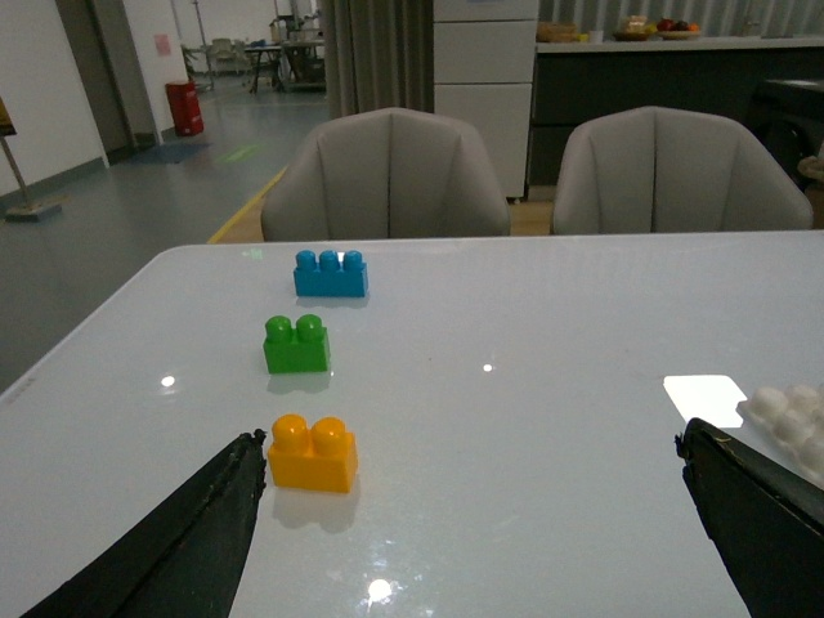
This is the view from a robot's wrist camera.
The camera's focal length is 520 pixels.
The lateral move that lines the hand up with the block at (316, 460) is 81 millimetres to the left.
Along where the gripper points, the separation between its tips and the block at (316, 460) is 207 millimetres.
The up/down offset of the block at (316, 460) from the tool axis, in the gripper's frame, is 221 millimetres down.
